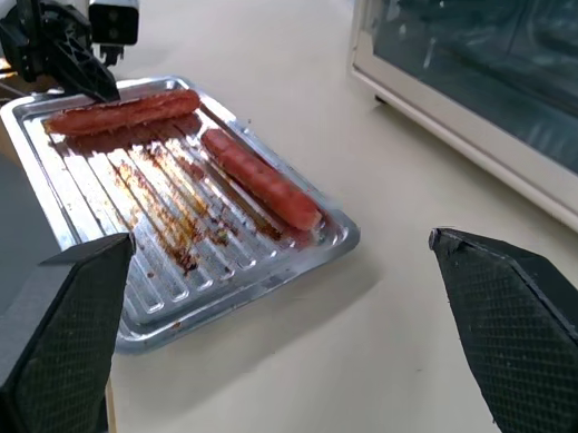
**Question:** closest to cam between the spot at 568,365 and the spot at 238,316?
**Answer:** the spot at 568,365

**Question:** What is the true 3D distance from the spot at 568,365 to the spot at 463,295 in centimeters?
**Answer:** 2.9 centimeters

**Question:** Range to the spot at 226,338 in centimeters?
**Answer:** 20.3 centimeters

**Question:** Distance of the spot at 306,353 from the lens in centimeters?
**Answer:** 20.1 centimeters

**Question:** Given the spot at 187,318 and the spot at 463,295, return the one closer to the camera.
**Answer:** the spot at 463,295

**Question:** please estimate depth for the spot at 327,296
(Unit: centimeters)
**Answer:** 22.6 centimeters

